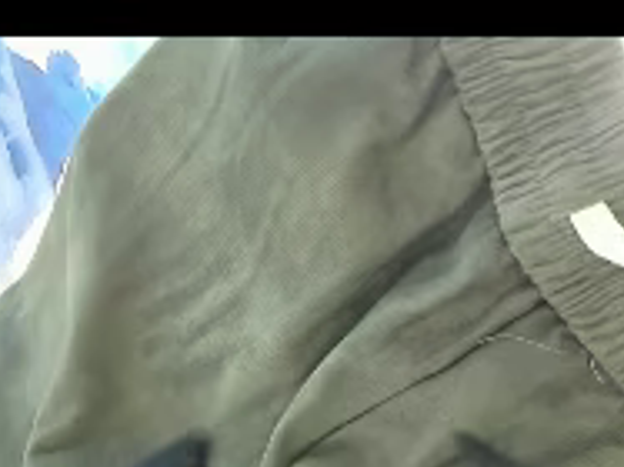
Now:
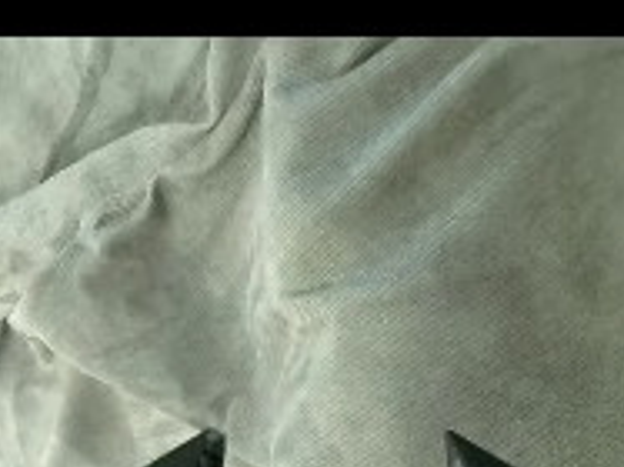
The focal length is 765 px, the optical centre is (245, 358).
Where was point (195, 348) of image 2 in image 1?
out of view
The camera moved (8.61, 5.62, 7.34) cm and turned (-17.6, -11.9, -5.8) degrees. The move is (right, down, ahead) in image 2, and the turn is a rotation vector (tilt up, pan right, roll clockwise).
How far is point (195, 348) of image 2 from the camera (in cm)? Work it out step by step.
Same point in image 1: out of view, so can't triangulate
Depth by eye ≈ 33.1 cm
